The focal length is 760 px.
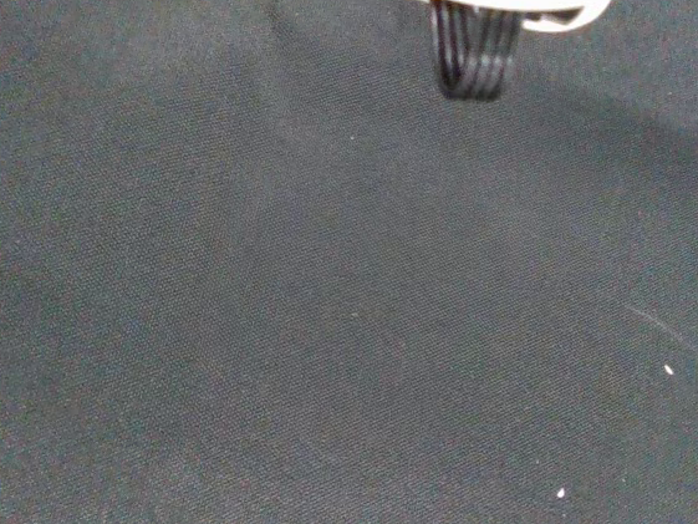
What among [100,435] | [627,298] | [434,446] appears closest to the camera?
[100,435]

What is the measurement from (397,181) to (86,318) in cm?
8.6

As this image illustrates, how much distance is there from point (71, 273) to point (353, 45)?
95 mm

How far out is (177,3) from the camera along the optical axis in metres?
0.20

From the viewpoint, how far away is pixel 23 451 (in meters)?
0.17

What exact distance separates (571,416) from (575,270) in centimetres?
4.1

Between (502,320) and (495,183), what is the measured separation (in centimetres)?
3.9

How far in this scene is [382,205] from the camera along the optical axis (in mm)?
202

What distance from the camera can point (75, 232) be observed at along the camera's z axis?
0.18 m

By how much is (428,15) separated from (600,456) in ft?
0.43

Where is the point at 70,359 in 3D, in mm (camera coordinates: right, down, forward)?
(-63, 22, 175)

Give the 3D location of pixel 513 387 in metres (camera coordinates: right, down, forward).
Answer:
(0.044, 0.034, 0.203)

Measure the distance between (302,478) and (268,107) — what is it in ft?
0.31

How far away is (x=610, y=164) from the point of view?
0.23m

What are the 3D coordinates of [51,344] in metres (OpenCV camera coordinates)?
(-0.067, 0.019, 0.174)

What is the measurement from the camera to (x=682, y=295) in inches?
8.79

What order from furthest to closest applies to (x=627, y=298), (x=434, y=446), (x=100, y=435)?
(x=627, y=298) → (x=434, y=446) → (x=100, y=435)

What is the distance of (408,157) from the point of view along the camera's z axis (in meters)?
0.21

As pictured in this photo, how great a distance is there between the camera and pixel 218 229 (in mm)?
189

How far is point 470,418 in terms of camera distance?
19.8cm

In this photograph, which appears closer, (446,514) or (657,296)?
(446,514)

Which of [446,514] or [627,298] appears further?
[627,298]
